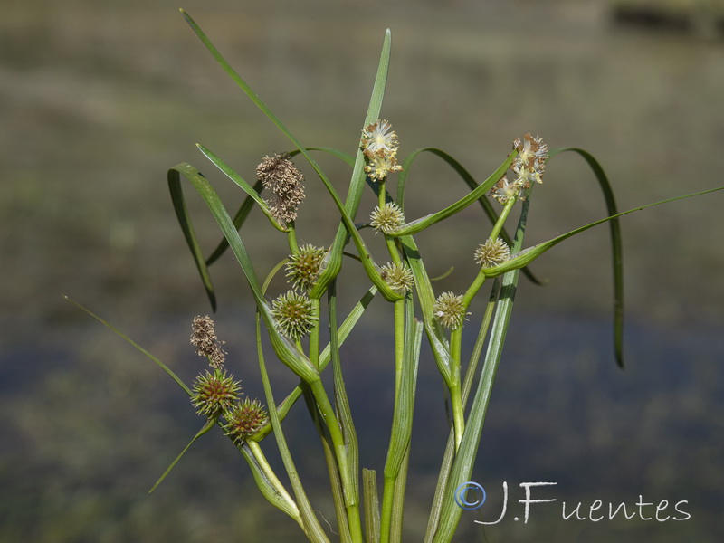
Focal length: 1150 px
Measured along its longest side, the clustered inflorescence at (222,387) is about 3.5 cm.
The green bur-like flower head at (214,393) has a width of 1.3 cm.
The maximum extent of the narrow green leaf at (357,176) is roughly 7.4 cm.
